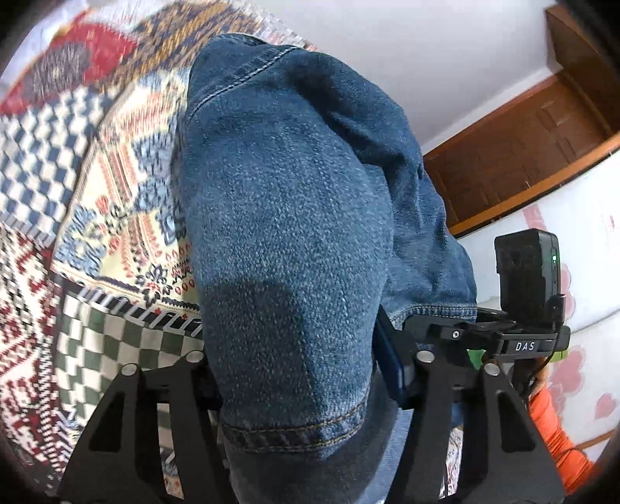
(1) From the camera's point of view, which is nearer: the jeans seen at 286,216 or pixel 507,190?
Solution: It looks like the jeans seen at 286,216 is nearer.
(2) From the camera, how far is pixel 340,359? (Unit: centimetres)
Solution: Pixel 340,359 sits about 6.7 centimetres away.
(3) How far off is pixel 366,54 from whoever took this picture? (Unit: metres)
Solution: Pixel 366,54 sits about 1.036 metres away.
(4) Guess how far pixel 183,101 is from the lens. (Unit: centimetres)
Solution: Maybe 16.3 centimetres.
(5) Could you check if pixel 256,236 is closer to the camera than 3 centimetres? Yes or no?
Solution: No.
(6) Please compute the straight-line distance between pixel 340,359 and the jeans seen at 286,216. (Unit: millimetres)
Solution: roughly 48 millimetres
